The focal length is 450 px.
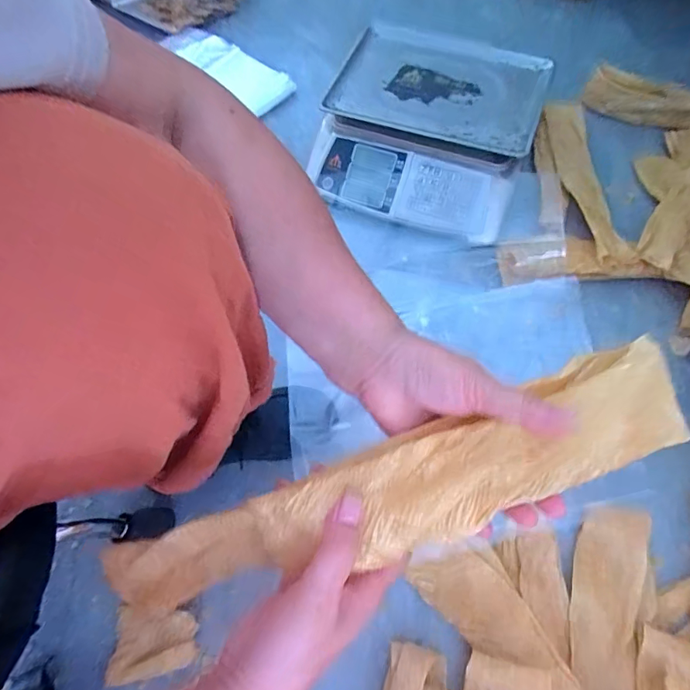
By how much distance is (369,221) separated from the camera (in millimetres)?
739

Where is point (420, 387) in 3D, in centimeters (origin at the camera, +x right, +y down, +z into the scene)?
(4.8, 2.6, 27.5)

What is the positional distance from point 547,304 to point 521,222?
141 mm

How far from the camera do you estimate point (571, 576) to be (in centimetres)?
48.7

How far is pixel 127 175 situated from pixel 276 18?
3.530 ft

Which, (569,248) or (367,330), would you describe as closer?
(367,330)

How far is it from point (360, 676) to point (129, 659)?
0.824 feet

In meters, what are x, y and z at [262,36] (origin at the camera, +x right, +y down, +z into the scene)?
(-0.183, -0.709, 1.050)

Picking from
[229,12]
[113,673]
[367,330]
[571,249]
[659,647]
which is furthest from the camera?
[229,12]

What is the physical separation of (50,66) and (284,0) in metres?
1.08

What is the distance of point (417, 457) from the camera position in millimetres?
273

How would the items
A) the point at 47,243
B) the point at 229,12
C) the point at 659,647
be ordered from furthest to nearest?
the point at 229,12 > the point at 659,647 > the point at 47,243

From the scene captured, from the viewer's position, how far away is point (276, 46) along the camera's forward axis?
1015 millimetres

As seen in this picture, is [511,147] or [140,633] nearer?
[140,633]

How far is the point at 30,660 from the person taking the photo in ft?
1.69

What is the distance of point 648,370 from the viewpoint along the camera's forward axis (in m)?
0.27

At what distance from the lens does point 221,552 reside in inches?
12.03

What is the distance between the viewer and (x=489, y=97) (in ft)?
2.41

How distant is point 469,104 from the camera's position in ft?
2.40

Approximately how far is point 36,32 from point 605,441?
1.134 ft

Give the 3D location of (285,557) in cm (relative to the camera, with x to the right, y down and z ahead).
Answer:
(-3.5, 13.2, 28.3)

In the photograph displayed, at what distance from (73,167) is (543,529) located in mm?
536
